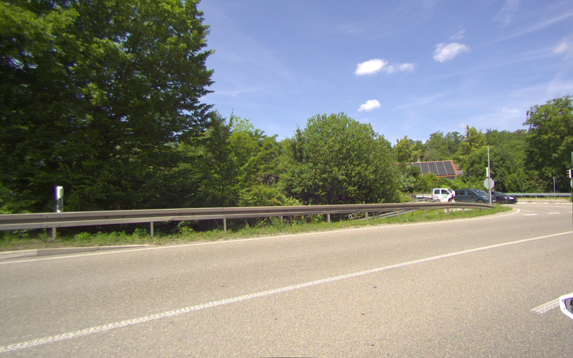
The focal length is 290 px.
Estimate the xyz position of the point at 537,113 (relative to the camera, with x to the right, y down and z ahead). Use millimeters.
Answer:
(38607, -10057, 45690)

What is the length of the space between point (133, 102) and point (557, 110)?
61988 mm

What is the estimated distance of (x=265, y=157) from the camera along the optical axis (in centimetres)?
3445

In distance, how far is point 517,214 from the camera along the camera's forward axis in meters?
15.5

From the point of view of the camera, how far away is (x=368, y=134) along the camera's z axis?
23.7m

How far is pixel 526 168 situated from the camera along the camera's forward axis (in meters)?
46.7

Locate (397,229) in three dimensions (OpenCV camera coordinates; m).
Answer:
(3.55, 1.51, 9.62)

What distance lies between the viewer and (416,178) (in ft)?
191

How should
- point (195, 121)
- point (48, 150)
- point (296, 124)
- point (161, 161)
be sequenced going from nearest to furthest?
point (48, 150)
point (161, 161)
point (195, 121)
point (296, 124)

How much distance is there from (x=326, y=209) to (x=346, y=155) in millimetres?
12204

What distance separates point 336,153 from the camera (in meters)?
20.7

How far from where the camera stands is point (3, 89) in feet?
26.1

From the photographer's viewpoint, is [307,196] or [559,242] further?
[307,196]

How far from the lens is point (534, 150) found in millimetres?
46918

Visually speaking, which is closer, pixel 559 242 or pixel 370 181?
pixel 559 242

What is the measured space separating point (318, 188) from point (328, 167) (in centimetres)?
155

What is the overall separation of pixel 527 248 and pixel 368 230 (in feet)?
13.0

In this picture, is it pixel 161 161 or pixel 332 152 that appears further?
pixel 332 152

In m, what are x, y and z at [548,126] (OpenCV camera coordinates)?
(38.87, -7.91, 43.85)

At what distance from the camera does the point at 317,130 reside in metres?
23.5

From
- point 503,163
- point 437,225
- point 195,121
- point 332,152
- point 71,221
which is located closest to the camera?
point 71,221

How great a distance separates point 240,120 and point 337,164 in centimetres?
1881

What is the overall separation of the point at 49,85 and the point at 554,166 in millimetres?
58932
